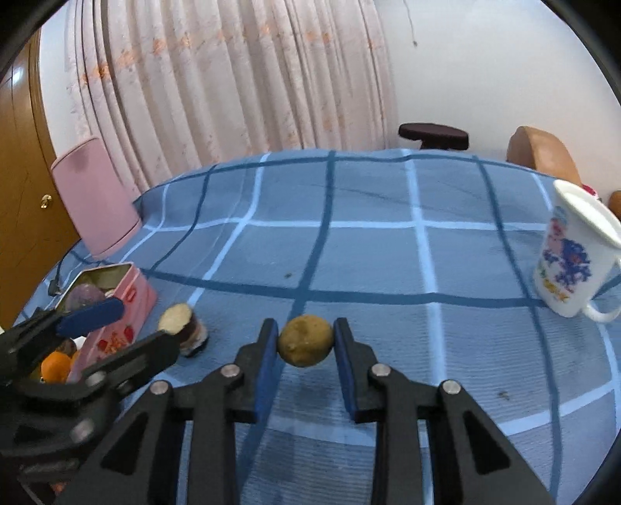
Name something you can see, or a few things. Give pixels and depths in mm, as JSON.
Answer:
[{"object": "small round yellow-brown fruit", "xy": [306, 346], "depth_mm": 106}, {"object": "pink tin box", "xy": [116, 330], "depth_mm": 159}, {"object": "blue checked cloth", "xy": [388, 253], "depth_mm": 210}]

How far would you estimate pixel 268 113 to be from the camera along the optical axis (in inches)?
44.83

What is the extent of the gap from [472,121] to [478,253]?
2280 mm

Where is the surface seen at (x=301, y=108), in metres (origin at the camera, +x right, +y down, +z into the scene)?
(-0.011, -0.943, 1.201)

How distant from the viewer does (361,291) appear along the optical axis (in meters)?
0.183

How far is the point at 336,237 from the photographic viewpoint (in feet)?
0.795

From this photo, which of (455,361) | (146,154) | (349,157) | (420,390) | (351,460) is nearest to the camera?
(420,390)

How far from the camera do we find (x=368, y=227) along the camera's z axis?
0.797 feet

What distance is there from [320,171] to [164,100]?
0.976 m

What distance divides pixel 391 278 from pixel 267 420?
14.2cm

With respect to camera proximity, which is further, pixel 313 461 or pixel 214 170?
pixel 214 170

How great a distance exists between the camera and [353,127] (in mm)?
1631

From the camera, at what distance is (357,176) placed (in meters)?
0.277

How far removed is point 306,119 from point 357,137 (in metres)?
0.642

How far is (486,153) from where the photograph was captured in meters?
1.523

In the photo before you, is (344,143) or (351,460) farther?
(344,143)

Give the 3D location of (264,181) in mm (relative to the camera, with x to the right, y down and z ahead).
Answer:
(-54, -118, 316)

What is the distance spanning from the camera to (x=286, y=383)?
13.8cm
